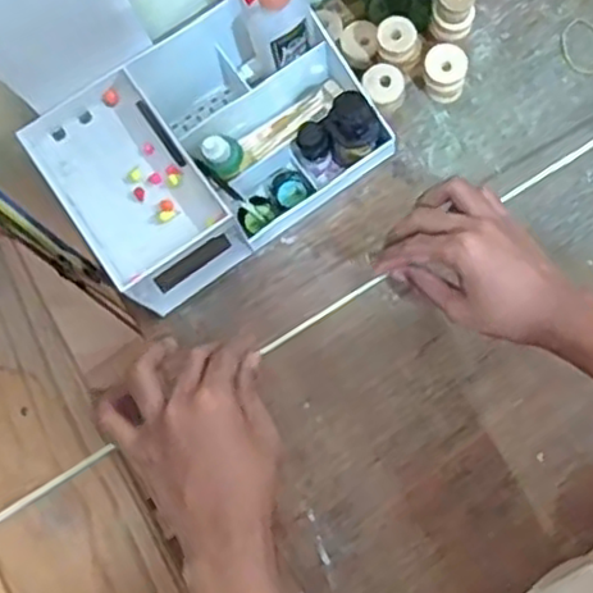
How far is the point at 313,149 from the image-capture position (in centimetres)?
60.2

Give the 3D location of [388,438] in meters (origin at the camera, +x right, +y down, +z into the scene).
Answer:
(0.070, 0.105, 0.607)

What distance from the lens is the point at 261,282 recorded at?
64.2cm

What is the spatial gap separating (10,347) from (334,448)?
237 millimetres

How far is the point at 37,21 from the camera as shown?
1.560 ft

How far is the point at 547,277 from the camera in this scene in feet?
1.619

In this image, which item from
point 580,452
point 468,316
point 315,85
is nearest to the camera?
point 468,316

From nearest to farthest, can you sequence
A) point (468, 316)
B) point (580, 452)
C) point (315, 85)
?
1. point (468, 316)
2. point (580, 452)
3. point (315, 85)

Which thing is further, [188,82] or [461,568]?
[188,82]

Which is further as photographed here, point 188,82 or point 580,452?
point 188,82

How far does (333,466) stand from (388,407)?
0.193 feet

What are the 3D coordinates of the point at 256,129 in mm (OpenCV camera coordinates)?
(-32, -137, 661)

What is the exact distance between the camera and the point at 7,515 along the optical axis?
54.2cm

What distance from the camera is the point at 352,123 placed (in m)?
0.597

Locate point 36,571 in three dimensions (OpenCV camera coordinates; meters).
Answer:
(-0.159, 0.169, 0.535)

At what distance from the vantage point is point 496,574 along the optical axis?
1.919 feet

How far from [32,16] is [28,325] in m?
0.208

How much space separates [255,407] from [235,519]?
0.261ft

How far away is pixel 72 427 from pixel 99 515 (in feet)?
0.197

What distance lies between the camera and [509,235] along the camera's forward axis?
1.740ft

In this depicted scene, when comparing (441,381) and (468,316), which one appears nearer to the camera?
(468,316)

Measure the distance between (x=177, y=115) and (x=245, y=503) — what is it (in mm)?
338

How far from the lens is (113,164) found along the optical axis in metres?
0.588
